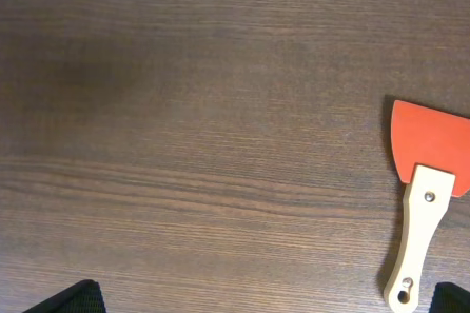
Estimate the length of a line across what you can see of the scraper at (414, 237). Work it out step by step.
Physical size ≈ 18.0 cm
Edges: (394, 312), (449, 114)
Size in the image = √((449 − 394)² + (312 − 114)²) = 205 px
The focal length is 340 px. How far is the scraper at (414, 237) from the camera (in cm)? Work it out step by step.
Depth = focal length × physical size / size in the image = 340 × 18.0 / 205 = 29.9 cm
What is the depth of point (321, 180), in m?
0.317
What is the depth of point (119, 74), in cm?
34.1
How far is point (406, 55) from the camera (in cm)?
32.9
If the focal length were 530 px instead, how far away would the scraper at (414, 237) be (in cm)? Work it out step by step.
Depth = focal length × physical size / size in the image = 530 × 18.0 / 205 = 46.5 cm
